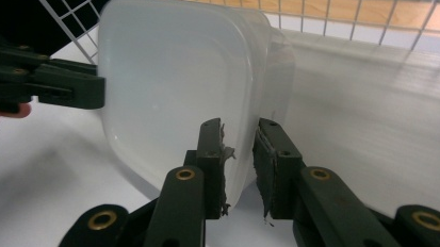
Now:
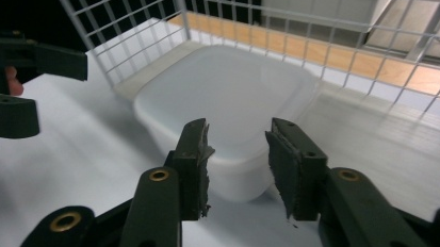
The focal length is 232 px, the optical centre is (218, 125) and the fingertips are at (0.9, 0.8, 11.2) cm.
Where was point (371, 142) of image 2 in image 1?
[385, 96]
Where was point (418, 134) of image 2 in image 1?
out of view
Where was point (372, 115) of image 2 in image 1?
[385, 67]
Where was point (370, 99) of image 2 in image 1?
[381, 49]
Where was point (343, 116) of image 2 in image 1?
[352, 72]
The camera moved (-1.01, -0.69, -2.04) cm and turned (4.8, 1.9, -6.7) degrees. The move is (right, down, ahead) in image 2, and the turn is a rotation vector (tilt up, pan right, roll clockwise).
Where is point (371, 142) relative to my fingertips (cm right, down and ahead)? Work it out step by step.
Match in image 1: (385, 96)
Lens distortion: small
Without the rotation = (385, 96) rotated by (-4.8, -1.9, 6.7) degrees = (374, 135)
Disparity in y = 135 − 142 = -7 px, too small to triangulate
Depth by eye ≈ 20.3 cm
Right of the camera = (x − centre x) × depth / focal length = (371 − 218) × 20.3 / 232 = 13.4 cm
Down from the camera = (y − centre y) × depth / focal length = (142 − 125) × 20.3 / 232 = 1.5 cm
Offset = (right, down, depth) − fingertips = (13.4, 1.5, 20.3) − (0.9, 0.8, 11.2) = (12.5, 0.7, 9.1) cm
Would the fingertips close on that exact spot? no
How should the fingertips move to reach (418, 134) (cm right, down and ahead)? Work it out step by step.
Match in image 1: out of view, so can't triangulate
Depth by eye ≈ 20.1 cm
Right of the camera ≈ 17.5 cm
Down from the camera ≈ 0.8 cm
Offset = (right, down, depth) − fingertips = (17.5, 0.8, 20.1) − (0.9, 0.8, 11.2) = (16.6, 0.0, 8.9) cm
Would the fingertips close on that exact spot? no
